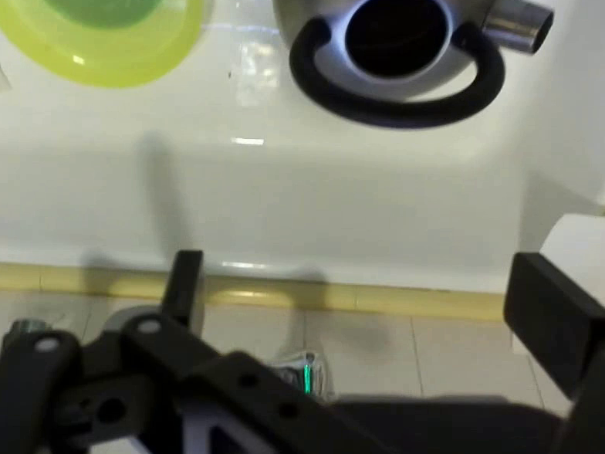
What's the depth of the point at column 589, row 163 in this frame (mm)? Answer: ~502 millimeters.
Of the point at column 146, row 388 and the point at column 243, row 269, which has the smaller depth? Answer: The point at column 146, row 388.
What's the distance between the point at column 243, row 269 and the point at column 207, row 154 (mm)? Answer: ~123 millimeters.
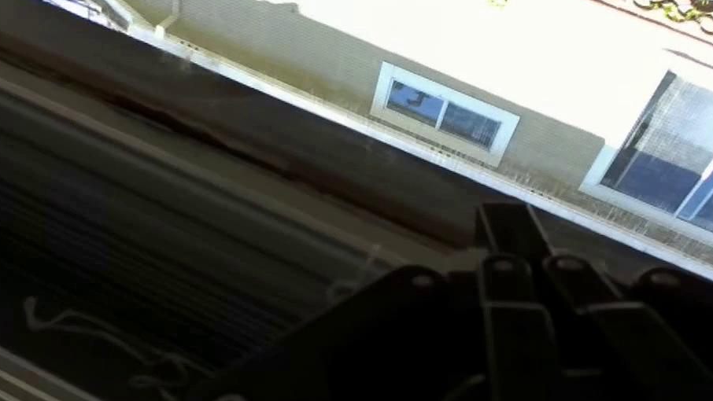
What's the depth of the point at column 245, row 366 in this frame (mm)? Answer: ~96 millimeters.
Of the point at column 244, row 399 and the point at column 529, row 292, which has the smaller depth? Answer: The point at column 244, row 399.
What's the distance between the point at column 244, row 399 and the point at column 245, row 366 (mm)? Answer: ~8 millimeters.
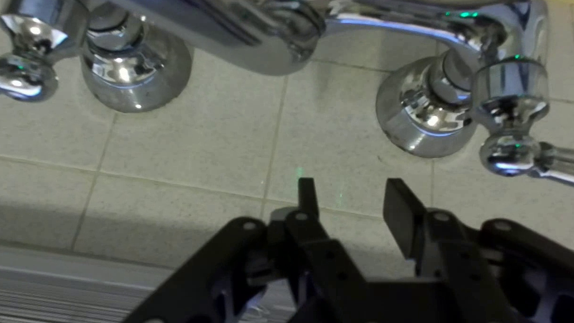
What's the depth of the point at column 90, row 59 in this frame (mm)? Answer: ~207 millimeters.
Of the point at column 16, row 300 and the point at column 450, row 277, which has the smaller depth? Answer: The point at column 450, row 277.
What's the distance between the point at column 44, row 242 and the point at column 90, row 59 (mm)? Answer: ~113 millimeters.
